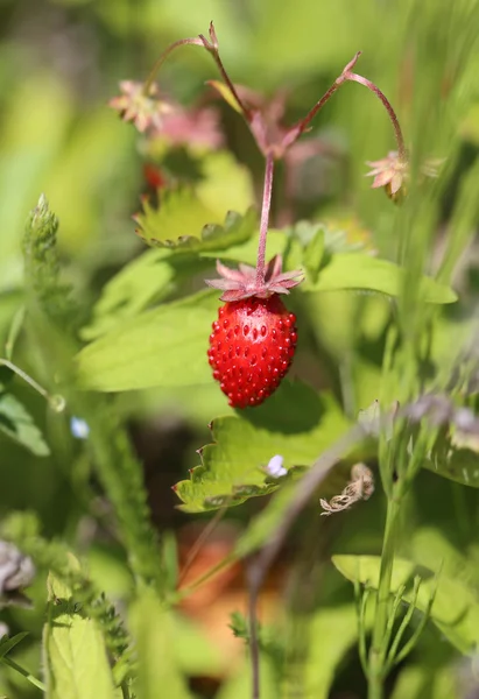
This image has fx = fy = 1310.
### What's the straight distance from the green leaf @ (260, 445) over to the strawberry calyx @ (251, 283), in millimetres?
20

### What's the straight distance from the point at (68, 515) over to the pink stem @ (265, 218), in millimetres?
61

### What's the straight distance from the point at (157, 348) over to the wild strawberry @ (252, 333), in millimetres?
15

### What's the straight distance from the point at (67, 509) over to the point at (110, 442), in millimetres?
38

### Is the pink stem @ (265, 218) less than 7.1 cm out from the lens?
no

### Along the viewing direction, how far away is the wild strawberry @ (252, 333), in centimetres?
15.3

